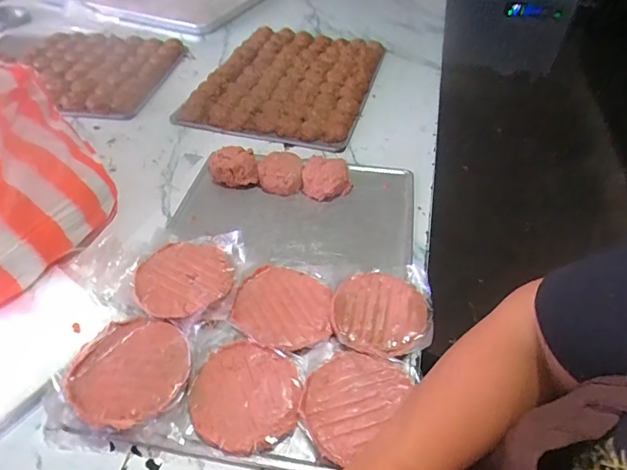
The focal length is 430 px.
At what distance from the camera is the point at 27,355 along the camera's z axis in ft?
1.44

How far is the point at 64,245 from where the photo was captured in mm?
535

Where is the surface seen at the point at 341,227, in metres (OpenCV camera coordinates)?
(0.039, -0.010, 0.598)

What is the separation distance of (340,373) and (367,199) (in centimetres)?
27.2

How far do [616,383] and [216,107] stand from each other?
73.6 cm

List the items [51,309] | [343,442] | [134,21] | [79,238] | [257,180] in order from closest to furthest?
[343,442] < [51,309] < [79,238] < [257,180] < [134,21]

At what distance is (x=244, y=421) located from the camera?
405mm

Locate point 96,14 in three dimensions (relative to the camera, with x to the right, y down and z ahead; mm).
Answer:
(-570, -581, 1140)

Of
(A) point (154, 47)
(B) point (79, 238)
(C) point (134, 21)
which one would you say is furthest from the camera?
(C) point (134, 21)

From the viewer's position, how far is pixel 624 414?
21.9cm

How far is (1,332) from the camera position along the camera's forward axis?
453 millimetres

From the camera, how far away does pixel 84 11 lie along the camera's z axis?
1147mm

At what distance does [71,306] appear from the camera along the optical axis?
470mm

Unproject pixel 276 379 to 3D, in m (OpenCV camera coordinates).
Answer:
(-0.037, 0.145, 0.433)

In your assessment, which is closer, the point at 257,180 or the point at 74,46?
the point at 257,180

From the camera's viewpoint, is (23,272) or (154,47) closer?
(23,272)

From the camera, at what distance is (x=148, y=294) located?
48.9 centimetres

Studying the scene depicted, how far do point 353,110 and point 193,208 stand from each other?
13.74 inches

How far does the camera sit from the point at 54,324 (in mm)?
459

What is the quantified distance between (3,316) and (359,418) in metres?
0.39

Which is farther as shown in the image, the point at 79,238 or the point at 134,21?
the point at 134,21

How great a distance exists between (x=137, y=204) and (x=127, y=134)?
0.634 ft

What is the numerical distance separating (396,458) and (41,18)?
4.509 feet
